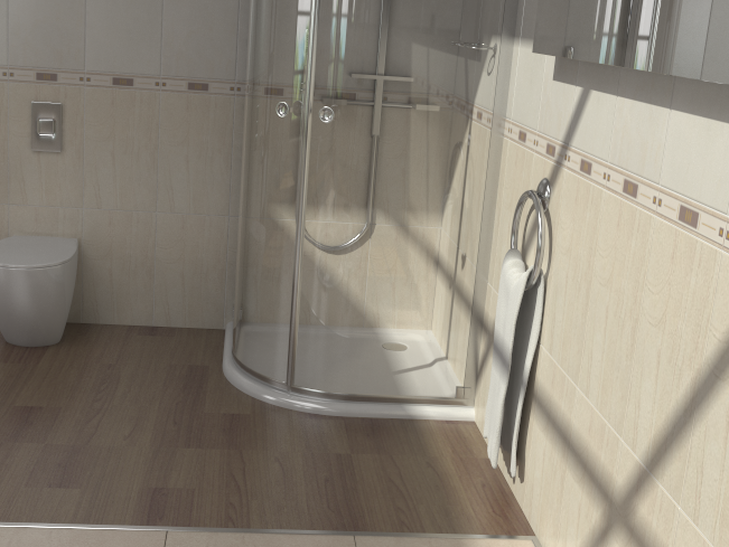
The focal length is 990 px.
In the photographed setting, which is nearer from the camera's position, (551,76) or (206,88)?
(551,76)

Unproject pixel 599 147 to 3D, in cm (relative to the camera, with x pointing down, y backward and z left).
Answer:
(-31, -242, -57)

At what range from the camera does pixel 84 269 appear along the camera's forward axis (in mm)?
4155

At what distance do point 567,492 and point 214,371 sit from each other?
166cm

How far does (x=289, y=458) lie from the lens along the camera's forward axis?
10.3 ft

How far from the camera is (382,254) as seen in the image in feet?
11.1

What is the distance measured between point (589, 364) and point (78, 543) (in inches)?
53.7

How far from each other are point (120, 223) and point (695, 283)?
278 cm

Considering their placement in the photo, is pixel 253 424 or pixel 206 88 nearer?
pixel 253 424

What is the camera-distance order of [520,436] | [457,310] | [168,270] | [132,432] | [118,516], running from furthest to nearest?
[168,270] > [457,310] > [132,432] > [520,436] > [118,516]

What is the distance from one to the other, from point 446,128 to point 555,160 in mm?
616

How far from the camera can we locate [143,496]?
2810mm

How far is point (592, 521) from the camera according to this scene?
2364mm

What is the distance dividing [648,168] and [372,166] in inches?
51.5

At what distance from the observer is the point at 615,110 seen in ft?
7.64

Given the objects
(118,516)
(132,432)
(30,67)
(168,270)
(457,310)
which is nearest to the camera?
(118,516)

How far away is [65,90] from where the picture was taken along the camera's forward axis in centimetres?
396

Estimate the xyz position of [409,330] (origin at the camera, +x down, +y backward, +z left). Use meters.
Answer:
(0.20, -3.46, -0.15)

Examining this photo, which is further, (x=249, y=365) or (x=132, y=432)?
(x=249, y=365)

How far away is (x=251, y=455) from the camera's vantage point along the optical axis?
3.12 m

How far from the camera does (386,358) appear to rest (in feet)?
11.4

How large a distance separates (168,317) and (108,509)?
1.60 m

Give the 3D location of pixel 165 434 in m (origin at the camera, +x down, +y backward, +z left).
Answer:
(0.52, -3.21, 0.65)
